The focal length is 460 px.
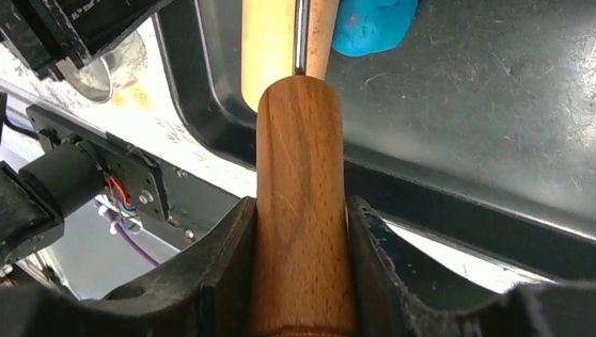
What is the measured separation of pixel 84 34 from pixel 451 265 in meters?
0.242

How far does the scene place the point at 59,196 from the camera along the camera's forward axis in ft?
1.410

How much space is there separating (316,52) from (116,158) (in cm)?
31.5

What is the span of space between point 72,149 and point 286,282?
0.408m

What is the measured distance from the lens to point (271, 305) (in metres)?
0.107

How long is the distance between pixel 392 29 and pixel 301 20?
0.059m

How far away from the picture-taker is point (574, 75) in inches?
7.21

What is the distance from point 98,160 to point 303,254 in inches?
15.65

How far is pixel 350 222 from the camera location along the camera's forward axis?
0.413 ft

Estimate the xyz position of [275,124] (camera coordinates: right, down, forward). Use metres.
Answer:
(-0.007, -0.014, 0.141)

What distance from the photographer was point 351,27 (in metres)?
0.193

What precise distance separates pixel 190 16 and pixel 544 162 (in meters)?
0.216

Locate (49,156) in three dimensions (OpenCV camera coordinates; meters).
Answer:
(-0.236, -0.012, 0.441)

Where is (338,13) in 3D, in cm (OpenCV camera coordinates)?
(1.7, -6.6, 19.3)

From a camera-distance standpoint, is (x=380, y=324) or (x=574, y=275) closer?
(x=380, y=324)

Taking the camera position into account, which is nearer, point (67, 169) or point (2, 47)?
point (67, 169)

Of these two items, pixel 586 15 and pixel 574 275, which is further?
pixel 574 275

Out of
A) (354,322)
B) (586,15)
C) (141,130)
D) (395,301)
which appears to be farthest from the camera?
(141,130)

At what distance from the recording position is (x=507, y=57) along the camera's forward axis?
19.4 cm

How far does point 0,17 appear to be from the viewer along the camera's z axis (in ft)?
0.624

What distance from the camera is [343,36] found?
0.197 metres

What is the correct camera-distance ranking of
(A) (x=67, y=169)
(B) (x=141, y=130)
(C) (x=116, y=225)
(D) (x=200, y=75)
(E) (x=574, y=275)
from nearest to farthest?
(E) (x=574, y=275) < (D) (x=200, y=75) < (B) (x=141, y=130) < (A) (x=67, y=169) < (C) (x=116, y=225)

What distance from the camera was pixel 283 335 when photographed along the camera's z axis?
0.337ft
